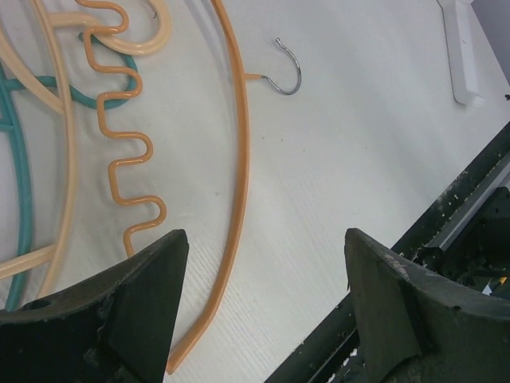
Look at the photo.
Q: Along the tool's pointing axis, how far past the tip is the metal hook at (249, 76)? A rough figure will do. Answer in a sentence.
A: Along the tool axis, the metal hook at (249, 76) sits beyond the tool tip by 20 cm.
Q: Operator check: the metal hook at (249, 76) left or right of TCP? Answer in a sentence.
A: To center on the metal hook at (249, 76), the arm must translate left.
